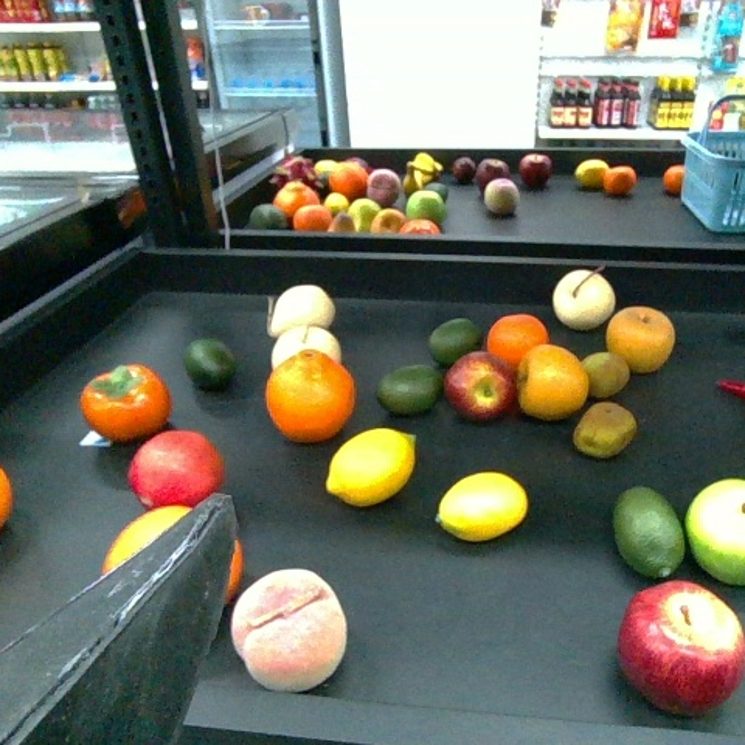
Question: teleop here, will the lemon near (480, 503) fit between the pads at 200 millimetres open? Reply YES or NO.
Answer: YES.

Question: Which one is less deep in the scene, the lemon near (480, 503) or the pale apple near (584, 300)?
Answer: lemon

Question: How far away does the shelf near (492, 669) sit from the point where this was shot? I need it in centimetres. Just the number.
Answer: 49.0

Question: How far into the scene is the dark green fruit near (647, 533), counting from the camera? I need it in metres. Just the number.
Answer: 0.558

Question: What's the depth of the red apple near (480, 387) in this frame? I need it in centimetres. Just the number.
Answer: 74.3

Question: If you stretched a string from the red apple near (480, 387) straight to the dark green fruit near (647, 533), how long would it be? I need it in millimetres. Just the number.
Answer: 266

